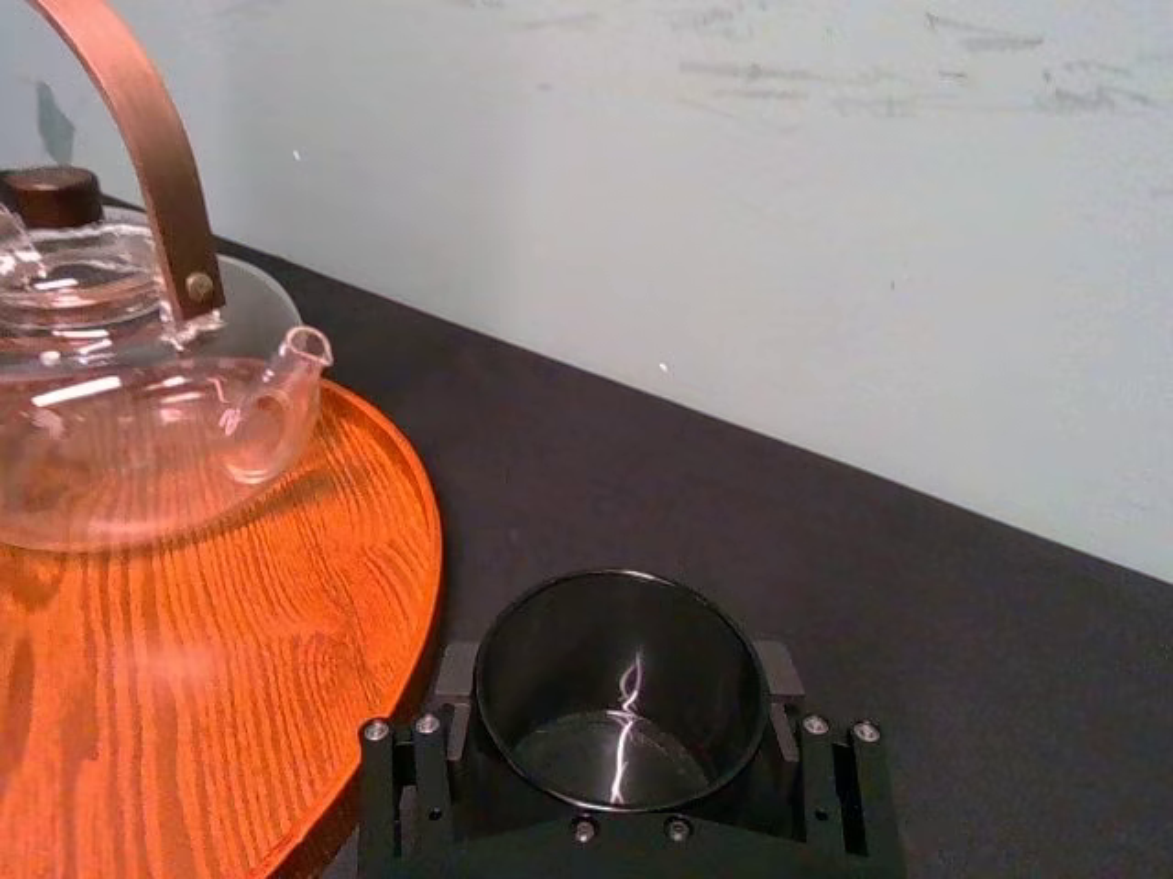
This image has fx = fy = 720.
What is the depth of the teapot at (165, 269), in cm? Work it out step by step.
True size ≈ 14.7 cm
Endpoints: (165, 92), (165, 535)
Size in pixels = 535 - 92 = 443 px
Depth = focal length × true size / size in pixels = 720 × 14.7 / 443 = 23.9 cm
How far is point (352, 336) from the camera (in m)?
0.440
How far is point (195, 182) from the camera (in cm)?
22.5
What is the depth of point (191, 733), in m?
0.206
